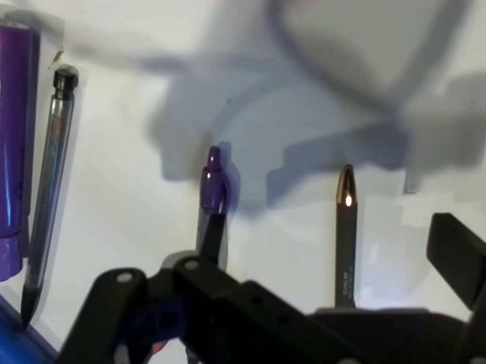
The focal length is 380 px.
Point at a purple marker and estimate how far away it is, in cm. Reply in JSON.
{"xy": [4, 133], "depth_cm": 15.9}
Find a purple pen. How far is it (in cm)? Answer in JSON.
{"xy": [213, 188], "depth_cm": 18.6}
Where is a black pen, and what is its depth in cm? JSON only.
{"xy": [347, 240], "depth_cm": 20.8}
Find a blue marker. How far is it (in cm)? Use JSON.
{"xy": [0, 327], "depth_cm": 20.3}
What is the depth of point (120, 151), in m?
0.182
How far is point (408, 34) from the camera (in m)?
0.172
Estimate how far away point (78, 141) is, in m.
0.178
